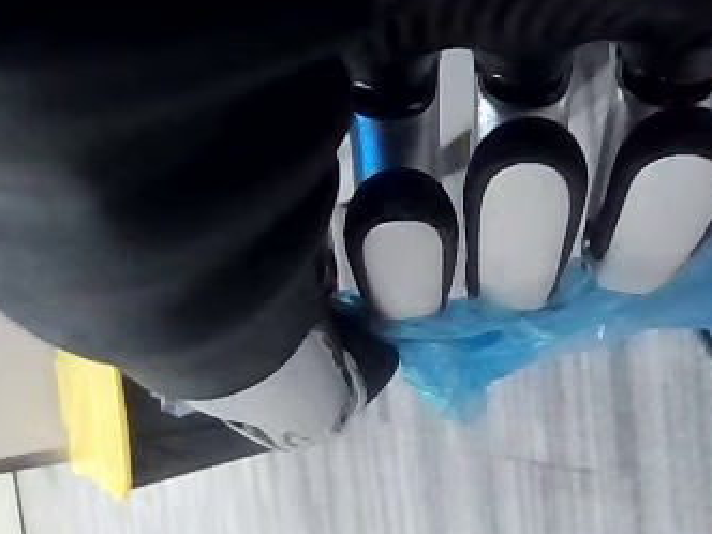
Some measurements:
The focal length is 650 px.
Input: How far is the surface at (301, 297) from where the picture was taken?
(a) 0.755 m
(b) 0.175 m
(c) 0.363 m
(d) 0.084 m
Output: d
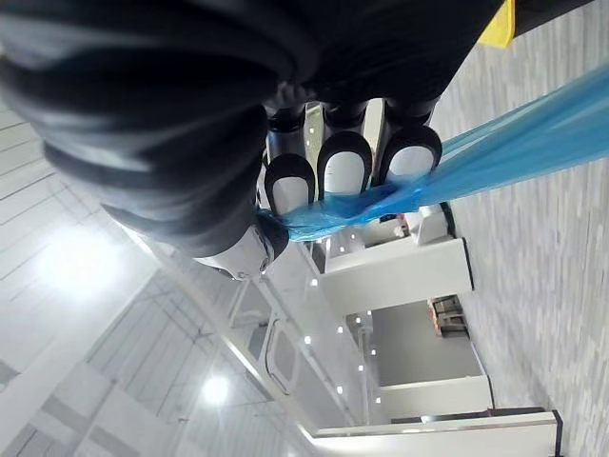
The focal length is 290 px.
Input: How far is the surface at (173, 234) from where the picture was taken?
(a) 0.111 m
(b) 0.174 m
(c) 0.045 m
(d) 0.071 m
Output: d
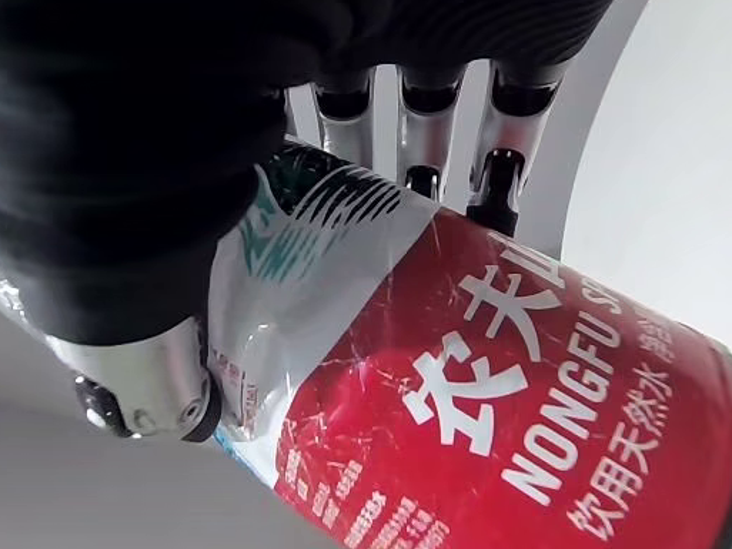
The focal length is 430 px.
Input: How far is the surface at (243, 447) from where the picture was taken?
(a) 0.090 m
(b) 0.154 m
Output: a
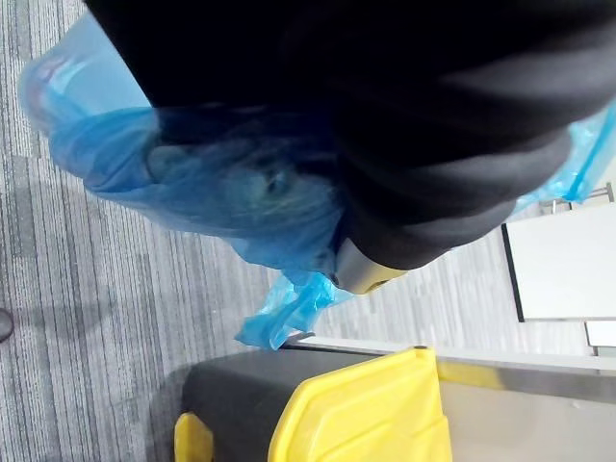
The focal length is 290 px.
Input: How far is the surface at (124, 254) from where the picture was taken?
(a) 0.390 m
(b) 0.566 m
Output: b
